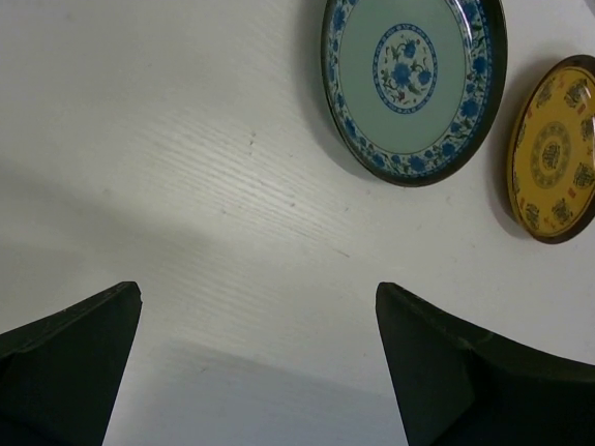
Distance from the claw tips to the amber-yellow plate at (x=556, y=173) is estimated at 33 cm.
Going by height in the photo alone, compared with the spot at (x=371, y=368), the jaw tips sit higher.
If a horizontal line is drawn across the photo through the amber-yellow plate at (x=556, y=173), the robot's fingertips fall below it.
